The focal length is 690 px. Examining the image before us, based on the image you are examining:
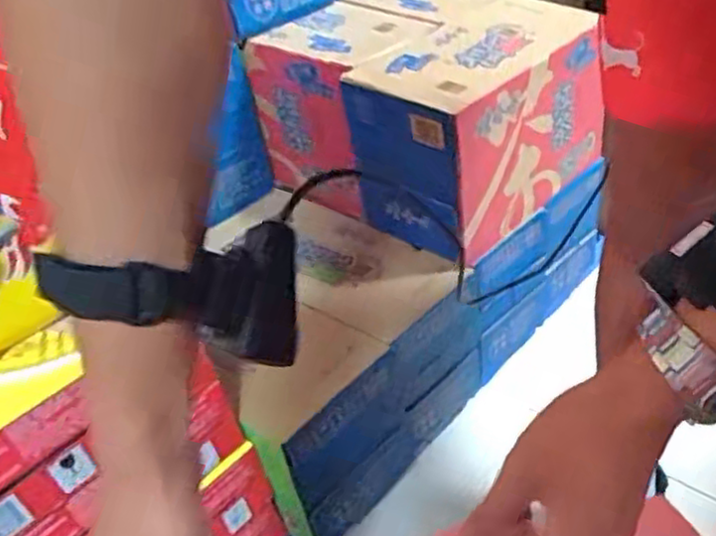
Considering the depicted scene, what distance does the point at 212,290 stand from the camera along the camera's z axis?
0.346 m

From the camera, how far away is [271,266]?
0.360 metres

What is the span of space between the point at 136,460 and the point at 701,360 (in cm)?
26.0

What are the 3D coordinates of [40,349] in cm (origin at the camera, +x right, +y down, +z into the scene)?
(-24.2, 7.1, 63.2)

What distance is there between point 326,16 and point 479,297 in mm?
447

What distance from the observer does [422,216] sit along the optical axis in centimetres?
89.3

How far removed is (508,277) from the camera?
0.988 metres

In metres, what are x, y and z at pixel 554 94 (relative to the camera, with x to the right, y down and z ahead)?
(0.267, -0.228, 0.922)

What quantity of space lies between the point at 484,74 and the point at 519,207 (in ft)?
0.609

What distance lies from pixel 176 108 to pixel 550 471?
23.4 cm

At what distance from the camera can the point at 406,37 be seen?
0.977m

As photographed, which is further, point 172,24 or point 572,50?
point 572,50

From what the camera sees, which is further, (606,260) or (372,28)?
(372,28)

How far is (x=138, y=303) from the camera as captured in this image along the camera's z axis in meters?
0.332

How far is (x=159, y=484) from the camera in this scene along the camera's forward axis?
34.0 centimetres

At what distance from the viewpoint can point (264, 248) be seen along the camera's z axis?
0.359 m

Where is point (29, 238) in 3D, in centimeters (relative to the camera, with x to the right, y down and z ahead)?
(-23.5, -1.6, 60.9)

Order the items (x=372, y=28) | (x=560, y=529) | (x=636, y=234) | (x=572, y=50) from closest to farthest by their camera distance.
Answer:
(x=560, y=529) → (x=636, y=234) → (x=572, y=50) → (x=372, y=28)

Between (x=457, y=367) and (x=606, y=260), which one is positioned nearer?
(x=606, y=260)

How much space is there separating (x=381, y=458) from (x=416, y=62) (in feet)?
1.632

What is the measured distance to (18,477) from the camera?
58.6cm

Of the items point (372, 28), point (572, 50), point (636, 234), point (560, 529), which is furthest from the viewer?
point (372, 28)

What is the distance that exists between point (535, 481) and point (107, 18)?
26.6 cm
